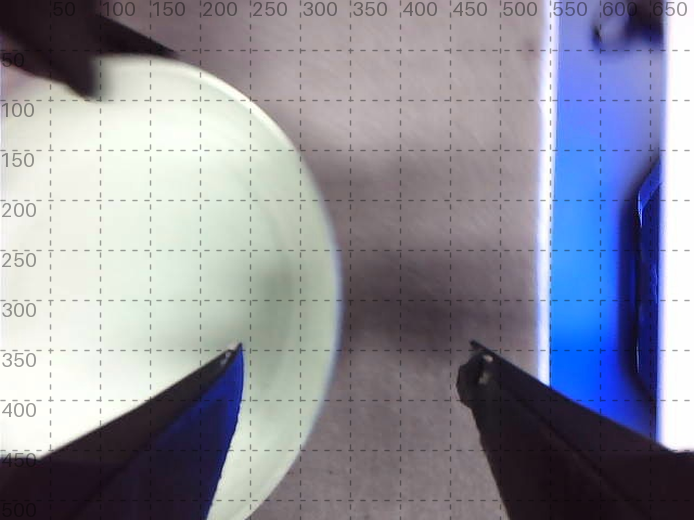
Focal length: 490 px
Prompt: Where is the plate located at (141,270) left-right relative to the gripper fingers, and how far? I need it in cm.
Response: left by 10.1

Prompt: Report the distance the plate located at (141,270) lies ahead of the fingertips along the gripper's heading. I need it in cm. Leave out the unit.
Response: 10.1

